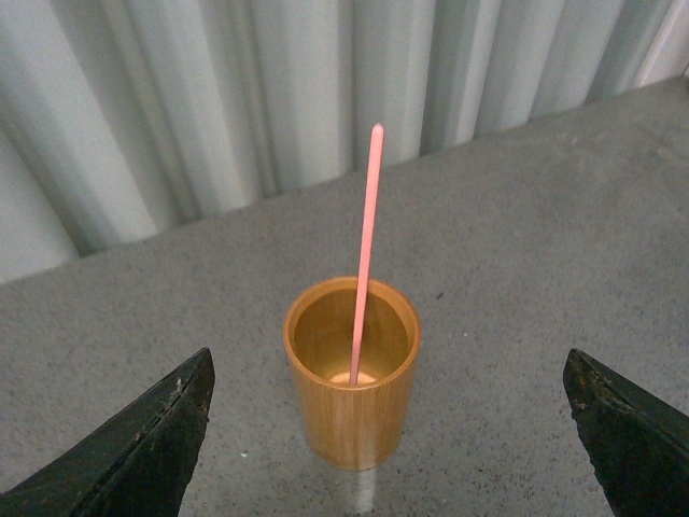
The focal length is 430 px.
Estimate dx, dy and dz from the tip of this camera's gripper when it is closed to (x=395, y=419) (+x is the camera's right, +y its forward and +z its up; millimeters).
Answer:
(24, 173, -77)

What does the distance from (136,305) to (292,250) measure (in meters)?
0.171

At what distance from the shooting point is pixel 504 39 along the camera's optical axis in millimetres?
590

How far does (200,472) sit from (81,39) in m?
0.372

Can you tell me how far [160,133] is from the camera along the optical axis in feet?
1.565

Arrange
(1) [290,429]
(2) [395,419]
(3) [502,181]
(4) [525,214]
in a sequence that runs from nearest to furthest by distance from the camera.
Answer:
(2) [395,419], (1) [290,429], (4) [525,214], (3) [502,181]

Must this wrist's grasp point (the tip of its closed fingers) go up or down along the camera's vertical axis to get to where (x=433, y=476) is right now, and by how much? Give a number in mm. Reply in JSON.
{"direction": "down", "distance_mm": 135}

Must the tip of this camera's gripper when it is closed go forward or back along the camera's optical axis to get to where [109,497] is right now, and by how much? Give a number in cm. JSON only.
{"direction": "back", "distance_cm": 3.7}

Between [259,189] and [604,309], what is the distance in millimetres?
421

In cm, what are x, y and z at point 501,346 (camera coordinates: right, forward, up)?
(14.4, 39.4, -7.6)

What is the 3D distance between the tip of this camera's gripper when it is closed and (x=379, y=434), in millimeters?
197

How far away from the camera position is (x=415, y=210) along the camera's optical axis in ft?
1.745

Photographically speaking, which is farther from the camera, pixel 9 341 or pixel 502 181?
pixel 502 181

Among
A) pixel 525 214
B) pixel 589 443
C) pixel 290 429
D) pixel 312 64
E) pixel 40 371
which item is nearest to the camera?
pixel 589 443

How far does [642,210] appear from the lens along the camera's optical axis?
0.532 meters

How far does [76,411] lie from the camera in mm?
352

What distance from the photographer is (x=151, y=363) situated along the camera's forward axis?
1.258 ft

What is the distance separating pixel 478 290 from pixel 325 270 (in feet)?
0.528

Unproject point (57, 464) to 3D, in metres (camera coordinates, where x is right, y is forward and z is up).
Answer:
(-0.044, 0.065, -0.031)

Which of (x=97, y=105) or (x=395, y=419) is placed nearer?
(x=395, y=419)

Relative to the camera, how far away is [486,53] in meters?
0.561

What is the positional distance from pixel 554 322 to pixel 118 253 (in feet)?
1.546

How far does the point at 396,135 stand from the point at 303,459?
17.32 inches

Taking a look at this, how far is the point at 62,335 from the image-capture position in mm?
405

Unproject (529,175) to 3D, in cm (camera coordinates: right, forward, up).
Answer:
(25.2, 58.4, 12.1)

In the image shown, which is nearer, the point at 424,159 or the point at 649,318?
the point at 649,318

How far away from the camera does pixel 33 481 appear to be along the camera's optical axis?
0.203 feet
